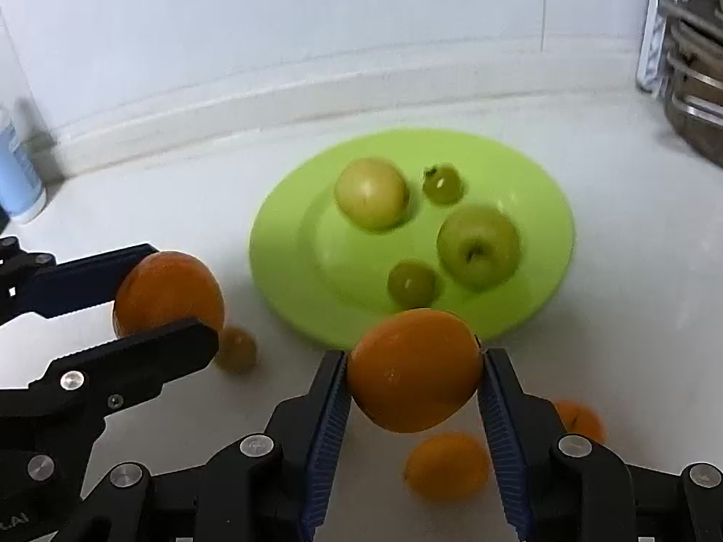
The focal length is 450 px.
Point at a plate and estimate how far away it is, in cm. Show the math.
Pixel: (540, 191)
Edge pixels: (248, 245), (575, 227)
Span in the image = √((575 - 248)² + (245 - 227)²) = 327 px
Actual span ≈ 22.4 cm
Distance = focal length × actual span / span in the image = 450 × 22.4 / 327 = 30.8 cm
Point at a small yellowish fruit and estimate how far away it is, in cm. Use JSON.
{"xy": [237, 349], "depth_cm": 23.5}
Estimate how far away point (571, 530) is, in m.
0.062
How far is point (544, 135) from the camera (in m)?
0.410
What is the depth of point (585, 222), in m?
0.320
